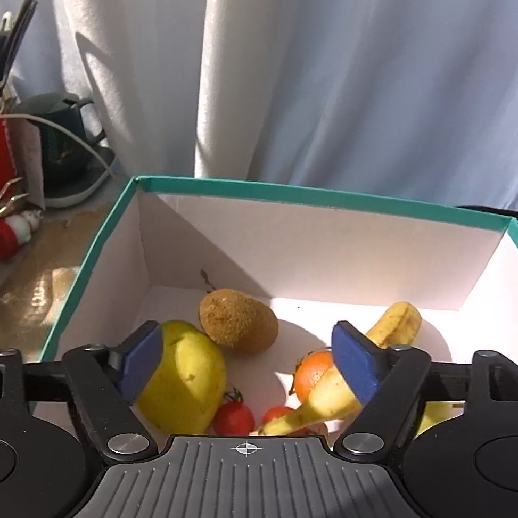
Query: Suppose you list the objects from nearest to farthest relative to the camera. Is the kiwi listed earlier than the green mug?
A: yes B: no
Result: A: yes
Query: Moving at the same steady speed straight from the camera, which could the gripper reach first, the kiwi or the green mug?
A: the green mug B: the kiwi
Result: B: the kiwi
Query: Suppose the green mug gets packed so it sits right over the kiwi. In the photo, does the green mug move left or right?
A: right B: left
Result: A: right
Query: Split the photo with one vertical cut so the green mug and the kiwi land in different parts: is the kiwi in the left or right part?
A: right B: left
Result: A: right
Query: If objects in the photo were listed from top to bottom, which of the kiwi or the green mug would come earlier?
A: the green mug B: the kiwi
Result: A: the green mug
